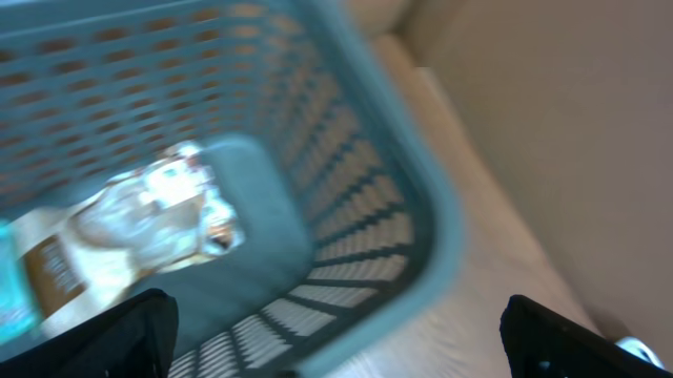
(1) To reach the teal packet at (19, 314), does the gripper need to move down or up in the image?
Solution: down
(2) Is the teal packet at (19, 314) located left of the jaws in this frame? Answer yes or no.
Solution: Yes.
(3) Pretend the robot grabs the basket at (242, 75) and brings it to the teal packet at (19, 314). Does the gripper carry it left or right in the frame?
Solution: left
